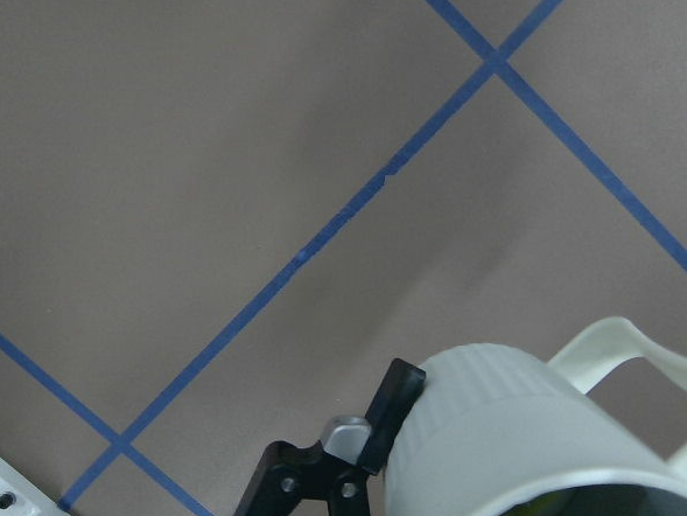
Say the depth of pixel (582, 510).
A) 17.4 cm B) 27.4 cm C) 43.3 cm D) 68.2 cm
A
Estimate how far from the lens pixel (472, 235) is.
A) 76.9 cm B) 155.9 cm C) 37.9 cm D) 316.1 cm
C
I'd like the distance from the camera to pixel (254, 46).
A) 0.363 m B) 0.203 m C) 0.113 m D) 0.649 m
A
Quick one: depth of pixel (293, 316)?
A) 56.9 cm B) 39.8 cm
B
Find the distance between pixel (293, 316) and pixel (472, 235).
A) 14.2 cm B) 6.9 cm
A
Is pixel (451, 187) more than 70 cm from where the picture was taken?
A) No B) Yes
A
